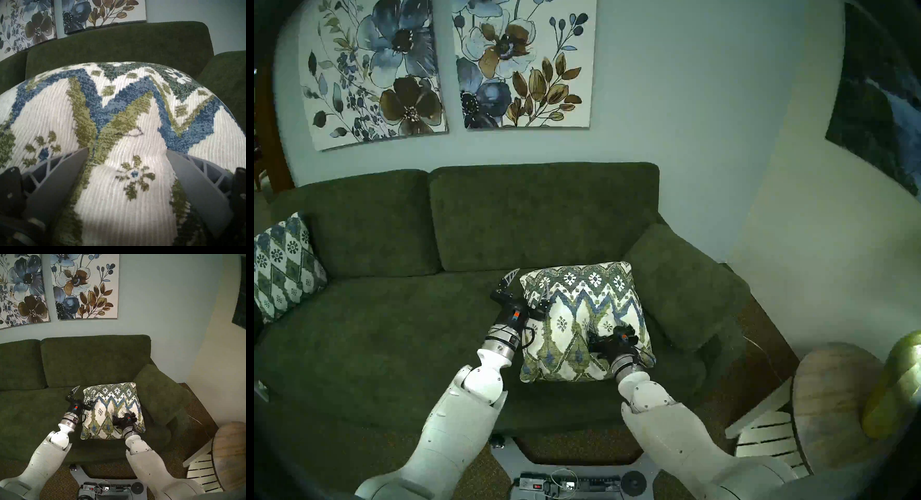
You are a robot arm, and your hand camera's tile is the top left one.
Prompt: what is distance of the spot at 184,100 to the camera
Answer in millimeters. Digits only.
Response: 118

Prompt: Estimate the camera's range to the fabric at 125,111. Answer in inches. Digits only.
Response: 4.2

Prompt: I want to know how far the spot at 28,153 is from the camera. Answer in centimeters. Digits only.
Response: 8.9

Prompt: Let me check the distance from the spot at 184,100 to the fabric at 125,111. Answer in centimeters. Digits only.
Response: 6.3

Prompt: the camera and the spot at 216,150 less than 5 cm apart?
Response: no

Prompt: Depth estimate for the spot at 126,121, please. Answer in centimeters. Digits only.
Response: 10.5

